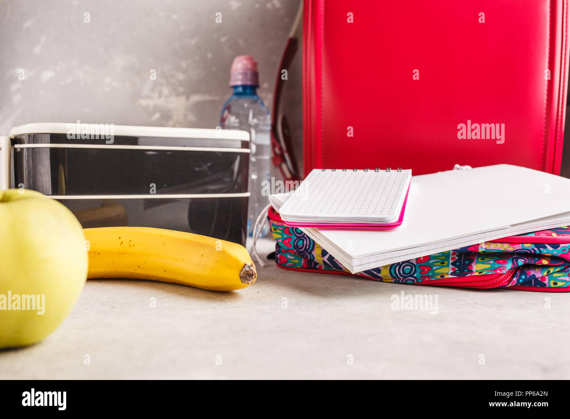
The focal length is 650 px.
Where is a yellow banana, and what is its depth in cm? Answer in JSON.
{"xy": [169, 257], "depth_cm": 44.6}
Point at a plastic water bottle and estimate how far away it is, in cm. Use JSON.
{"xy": [257, 127], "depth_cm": 70.6}
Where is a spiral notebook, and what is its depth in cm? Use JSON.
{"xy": [349, 198], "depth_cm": 46.1}
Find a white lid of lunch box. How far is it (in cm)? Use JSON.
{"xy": [131, 130], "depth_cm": 49.5}
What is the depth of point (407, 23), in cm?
54.7
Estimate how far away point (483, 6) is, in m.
0.532
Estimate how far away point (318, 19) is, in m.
0.565
